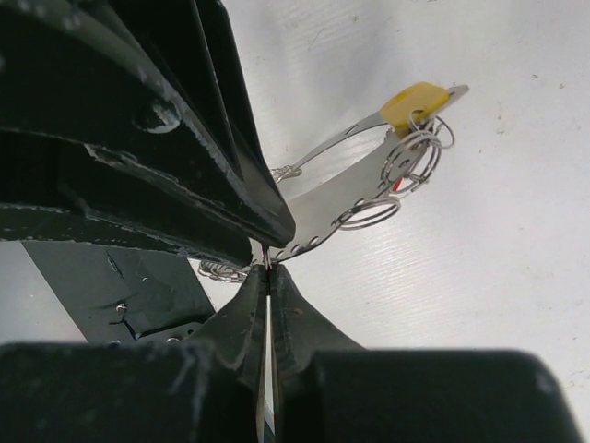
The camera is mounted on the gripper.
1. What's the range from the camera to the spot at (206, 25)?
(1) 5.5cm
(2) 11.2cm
2
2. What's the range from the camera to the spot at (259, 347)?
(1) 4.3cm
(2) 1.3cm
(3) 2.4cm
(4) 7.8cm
4
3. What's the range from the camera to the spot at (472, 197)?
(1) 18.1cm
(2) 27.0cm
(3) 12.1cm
2
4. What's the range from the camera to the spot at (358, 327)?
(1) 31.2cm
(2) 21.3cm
1
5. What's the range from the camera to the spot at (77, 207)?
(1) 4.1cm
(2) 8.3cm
2
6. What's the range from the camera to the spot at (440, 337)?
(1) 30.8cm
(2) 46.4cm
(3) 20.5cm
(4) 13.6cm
1
